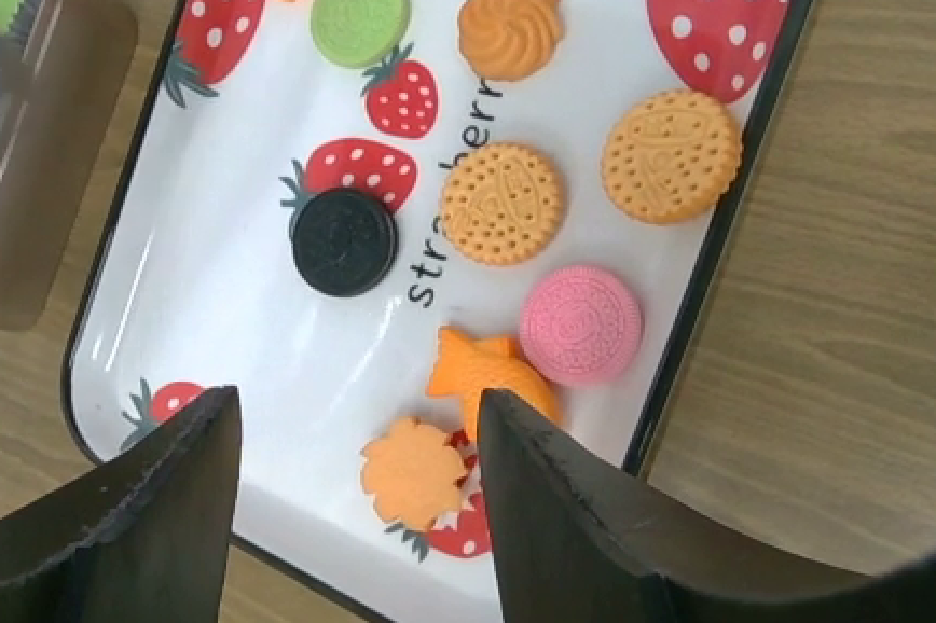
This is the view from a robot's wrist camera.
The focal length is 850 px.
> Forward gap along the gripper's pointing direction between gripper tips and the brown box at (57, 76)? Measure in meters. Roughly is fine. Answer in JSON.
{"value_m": 0.25}
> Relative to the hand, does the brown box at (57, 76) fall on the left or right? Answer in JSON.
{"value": "left"}
